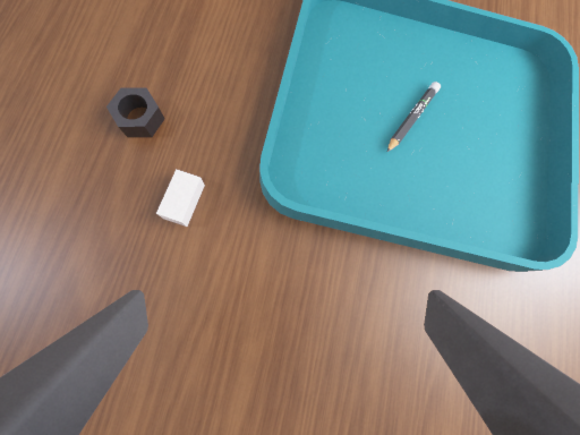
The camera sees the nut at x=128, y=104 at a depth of 11.5in.
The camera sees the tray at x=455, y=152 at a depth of 12.6in.
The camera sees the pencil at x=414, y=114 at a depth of 12.4in.
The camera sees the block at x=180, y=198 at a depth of 10.5in.
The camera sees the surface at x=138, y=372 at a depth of 9.9in.
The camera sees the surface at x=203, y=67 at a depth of 12.6in.
